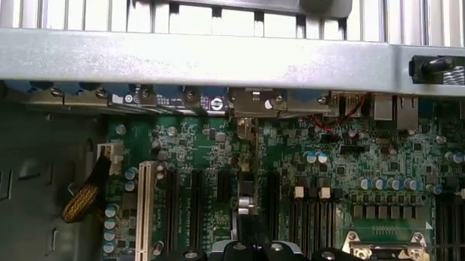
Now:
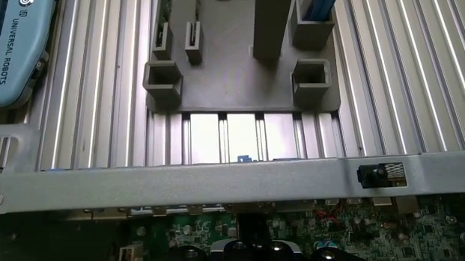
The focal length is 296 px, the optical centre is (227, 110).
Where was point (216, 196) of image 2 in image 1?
[230, 77]
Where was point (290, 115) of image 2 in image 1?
[293, 18]
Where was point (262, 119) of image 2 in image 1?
[261, 20]
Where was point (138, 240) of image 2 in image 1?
[117, 139]
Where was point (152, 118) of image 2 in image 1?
[133, 6]
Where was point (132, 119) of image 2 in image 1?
[109, 5]
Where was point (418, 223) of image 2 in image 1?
[408, 141]
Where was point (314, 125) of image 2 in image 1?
[318, 32]
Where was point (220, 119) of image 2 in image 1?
[214, 15]
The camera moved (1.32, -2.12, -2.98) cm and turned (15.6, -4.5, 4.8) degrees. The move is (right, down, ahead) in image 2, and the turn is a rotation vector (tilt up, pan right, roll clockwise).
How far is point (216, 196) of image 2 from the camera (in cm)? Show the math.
Same point in image 1: (230, 77)
Lens distortion: small
With the camera's turn undone = (230, 77) rotated by (-15.6, 4.5, -4.8) degrees = (254, 157)
Disparity in y = 157 - 196 = -39 px
Pixels from centre = 157 - 110 = 47 px
Depth = (focal length × move down - pixels from centre × move ahead) / disparity = (296 × (-2.12) - 47 × (-2.98)) / (-39) = (-627.52 - (-140.06)) / (-39) = -487.46 / (-39) = 12.5 cm
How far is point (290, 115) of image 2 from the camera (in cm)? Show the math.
Same point in image 1: (293, 18)
Lens distortion: small
With the camera's turn undone = (293, 18) rotated by (-15.6, 4.5, -4.8) degrees = (310, 94)
Disparity in y = 94 - 115 = -21 px
Pixels from centre = 94 - 110 = -16 px
Depth = (focal length × move down - pixels from centre × move ahead) / disparity = (296 × (-2.12) - (-16) × (-2.98)) / (-21) = (-627.52 - 47.68) / (-21) = -675.2 / (-21) = 32.2 cm
